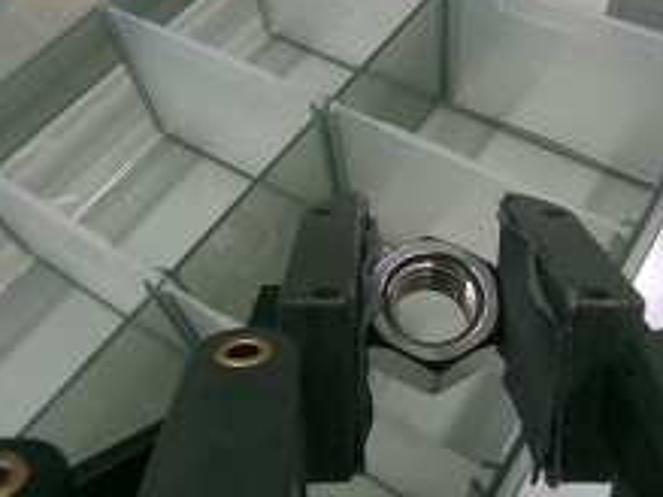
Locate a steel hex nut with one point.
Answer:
[437, 304]

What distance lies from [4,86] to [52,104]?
0.013 meters

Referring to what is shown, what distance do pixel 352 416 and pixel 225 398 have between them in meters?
0.020

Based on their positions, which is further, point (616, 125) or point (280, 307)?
point (616, 125)

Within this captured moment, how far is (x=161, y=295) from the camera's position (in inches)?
4.47

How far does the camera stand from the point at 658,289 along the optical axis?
146mm

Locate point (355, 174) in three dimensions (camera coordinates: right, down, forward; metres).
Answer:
(0.006, -0.016, 0.145)

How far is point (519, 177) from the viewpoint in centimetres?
16.8

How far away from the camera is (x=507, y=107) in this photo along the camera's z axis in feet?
0.566

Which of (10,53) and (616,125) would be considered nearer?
(616,125)

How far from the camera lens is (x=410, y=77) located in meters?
0.158

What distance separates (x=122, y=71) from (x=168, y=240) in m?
0.065

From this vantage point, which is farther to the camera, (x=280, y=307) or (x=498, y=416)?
(x=498, y=416)

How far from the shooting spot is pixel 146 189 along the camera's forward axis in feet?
0.596

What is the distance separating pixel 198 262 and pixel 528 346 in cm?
6.0

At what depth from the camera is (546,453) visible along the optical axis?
8.2 cm

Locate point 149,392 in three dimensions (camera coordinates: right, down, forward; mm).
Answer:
(-34, 27, 125)

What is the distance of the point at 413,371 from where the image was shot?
0.094m
